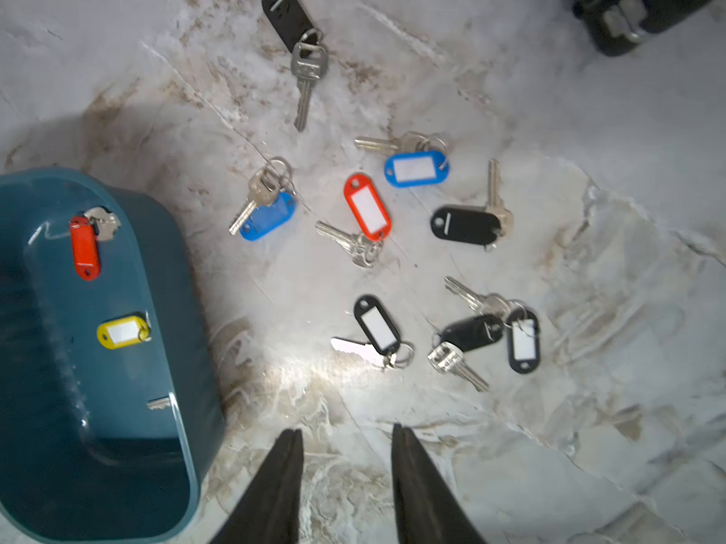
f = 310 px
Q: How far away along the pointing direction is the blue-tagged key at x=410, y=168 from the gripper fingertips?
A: Still 15.3 cm.
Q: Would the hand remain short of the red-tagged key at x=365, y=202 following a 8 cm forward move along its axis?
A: yes
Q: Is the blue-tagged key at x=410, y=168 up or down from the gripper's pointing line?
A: Go up.
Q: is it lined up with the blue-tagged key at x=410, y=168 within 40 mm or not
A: no
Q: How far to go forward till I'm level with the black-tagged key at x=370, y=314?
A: It's 13.6 cm.
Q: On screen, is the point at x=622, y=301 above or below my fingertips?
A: In the image, the point at x=622, y=301 is above the fingertips.
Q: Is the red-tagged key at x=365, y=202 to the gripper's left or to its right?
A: The answer is right.
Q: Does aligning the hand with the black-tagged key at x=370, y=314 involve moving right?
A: yes
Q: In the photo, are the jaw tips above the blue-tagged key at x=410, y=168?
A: No.
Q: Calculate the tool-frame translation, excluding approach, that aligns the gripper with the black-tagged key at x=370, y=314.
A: Move 1.6 cm right and 4.6 cm down.
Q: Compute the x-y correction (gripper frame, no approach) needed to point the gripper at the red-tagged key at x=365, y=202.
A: Shift 1.0 cm right and 3.0 cm up.
